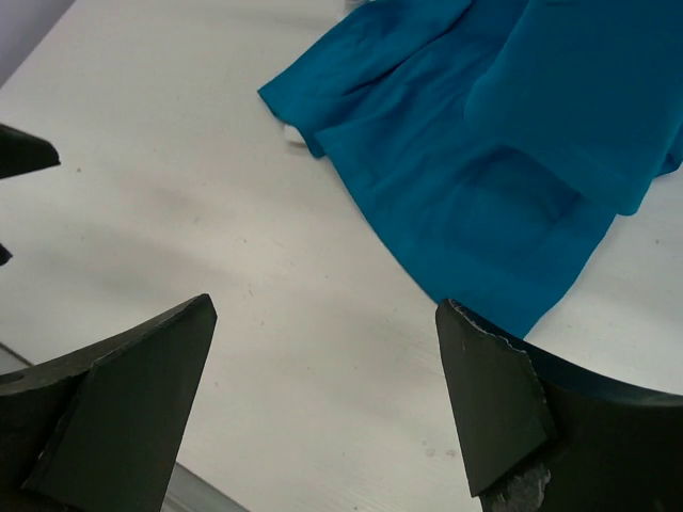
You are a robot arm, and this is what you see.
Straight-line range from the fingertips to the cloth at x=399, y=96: 339 mm.
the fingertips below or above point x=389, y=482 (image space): Above.
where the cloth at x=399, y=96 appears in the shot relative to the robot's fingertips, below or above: Above.
